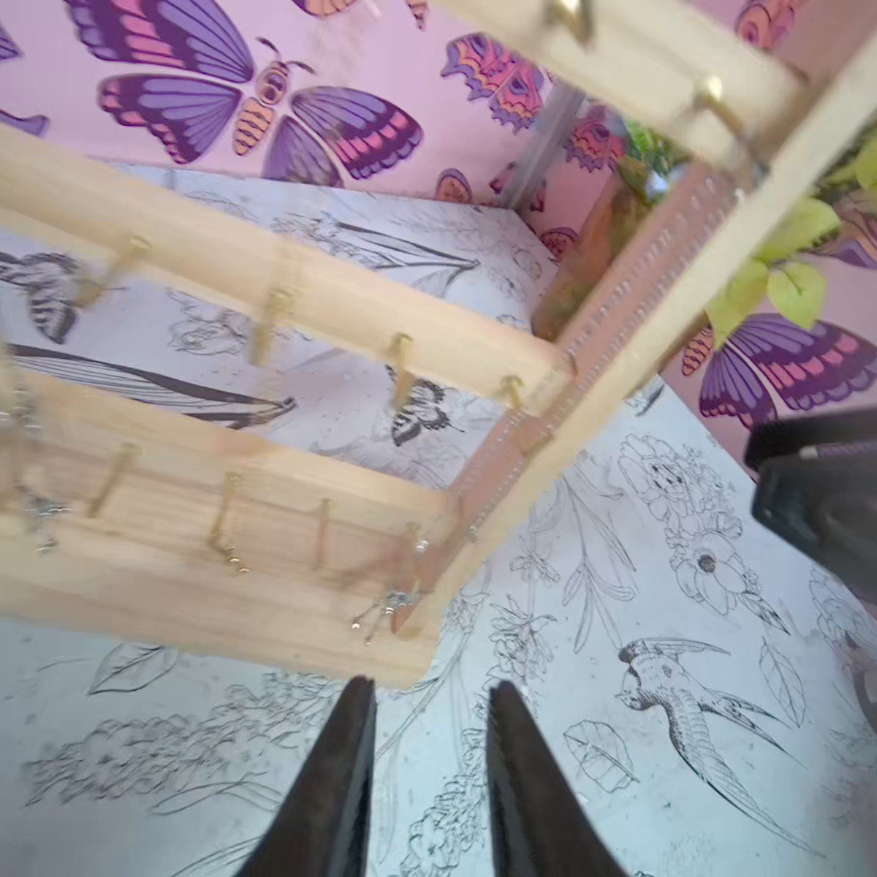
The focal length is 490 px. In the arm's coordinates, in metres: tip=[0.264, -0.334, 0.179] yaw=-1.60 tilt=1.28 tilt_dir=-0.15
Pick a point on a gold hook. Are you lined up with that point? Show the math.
Gold hook: pixel (143, 245)
Going straight down, the gripper lands at: (272, 842)
Error right in the image ≈ -0.091 m
Error up in the image ≈ 0.099 m
Image right, in the arm's axes = (cos(yaw), sin(yaw)) = (cos(-1.60), sin(-1.60)) = (-0.029, -1.000)
Image up, in the arm's axes = (-sin(yaw), cos(yaw)) = (1.000, -0.029)
Move = error right × image right + error up × image up = -0.091 × (-0.029, -1.000) + 0.099 × (1.000, -0.029) = (0.102, 0.088) m
Goal = tip + move = (0.264, -0.334) + (0.102, 0.088) = (0.366, -0.246) m
Distance to move = √(0.102² + 0.088²) = 0.135 m
Lined up (within 0.02 m)? 0.135 ≥ 0.02, so no
